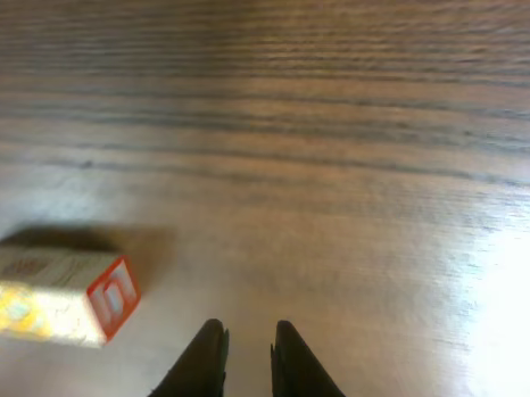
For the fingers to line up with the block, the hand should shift 0.090 m to the left.
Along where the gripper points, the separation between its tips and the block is 0.054 m.
